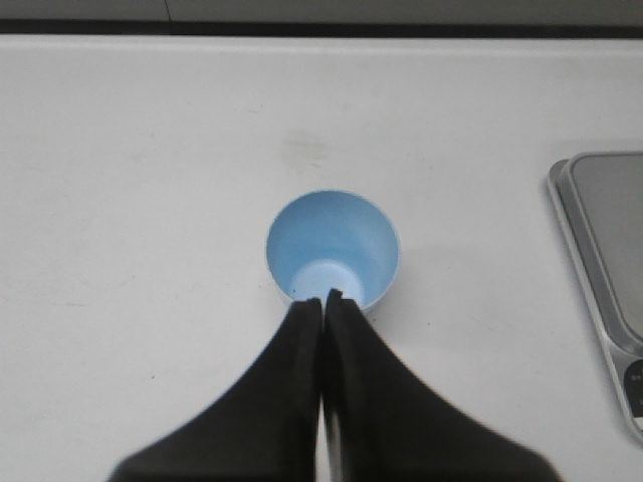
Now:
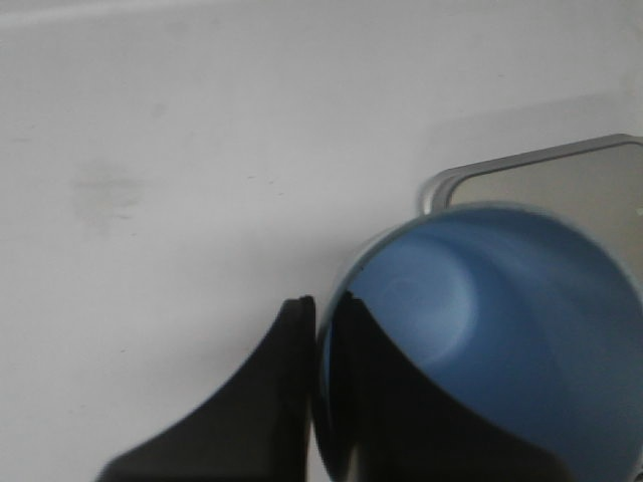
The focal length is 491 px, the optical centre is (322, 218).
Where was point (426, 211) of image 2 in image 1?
[547, 192]
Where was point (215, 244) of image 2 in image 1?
[378, 192]
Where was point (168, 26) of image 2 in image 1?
[360, 61]
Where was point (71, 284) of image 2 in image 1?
[272, 202]
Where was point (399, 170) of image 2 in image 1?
[524, 164]
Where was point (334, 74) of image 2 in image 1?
[474, 100]
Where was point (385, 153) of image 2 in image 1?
[513, 151]
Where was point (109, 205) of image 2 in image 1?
[305, 156]
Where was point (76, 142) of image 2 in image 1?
[290, 117]
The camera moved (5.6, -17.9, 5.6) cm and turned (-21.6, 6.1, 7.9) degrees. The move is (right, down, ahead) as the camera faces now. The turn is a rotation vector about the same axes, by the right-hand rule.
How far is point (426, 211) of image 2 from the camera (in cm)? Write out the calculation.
Match in image 1: (547, 192)
Lens distortion: small
With the camera's turn undone = (547, 192) rotated by (21.6, -6.1, -7.9) degrees = (487, -32)
Disparity in y = -32 - 211 = -243 px
Pixels from centre = -32 - 218 = -250 px
Depth = (focal length * move down - pixels from centre * move ahead) / disparity = (491 * (-17.9) - (-250) * 5.6) / (-243) = (-8788.9 - (-1400)) / (-243) = -7388.9 / (-243) = 30.4 cm
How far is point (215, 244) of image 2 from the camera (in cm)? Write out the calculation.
Match in image 1: (378, 192)
Lens distortion: small
With the camera's turn undone = (378, 192) rotated by (21.6, -6.1, -7.9) degrees = (310, -11)
Disparity in y = -11 - 244 = -255 px
Pixels from centre = -11 - 218 = -229 px
Depth = (focal length * move down - pixels from centre * move ahead) / disparity = (491 * (-17.9) - (-229) * 5.6) / (-255) = (-8788.9 - (-1282.4)) / (-255) = -7506.5 / (-255) = 29.4 cm
